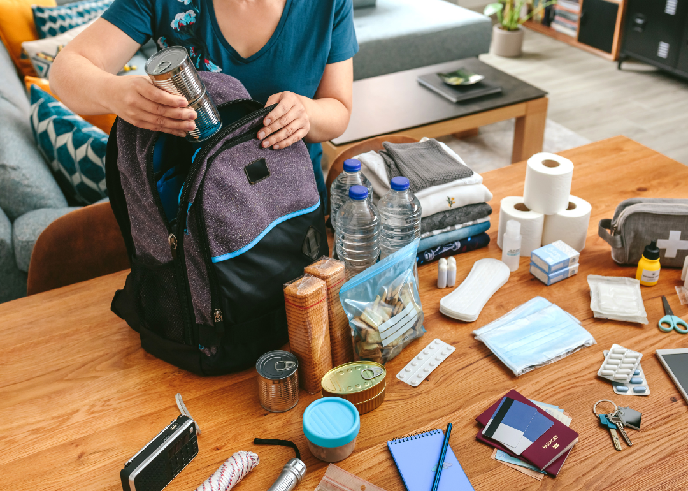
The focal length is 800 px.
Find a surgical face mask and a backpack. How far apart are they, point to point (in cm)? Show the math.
Surgical face mask: at (534, 335), depth ≈ 116.9 cm
Backpack: at (211, 234), depth ≈ 104.8 cm
Gap across the image ≈ 47.2 cm
Depth gap = 116.9 - 104.8 = 12.1 cm
Distance = √(gap across the image² + depth gap²) = √(47.2² + 12.1²) = 48.7 cm
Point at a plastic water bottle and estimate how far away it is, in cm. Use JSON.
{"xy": [358, 232], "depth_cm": 122.8}
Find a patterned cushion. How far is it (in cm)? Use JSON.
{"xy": [69, 147], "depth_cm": 192.0}
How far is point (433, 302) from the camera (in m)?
1.254
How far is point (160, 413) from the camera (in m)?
1.091
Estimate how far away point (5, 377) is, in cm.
115.6
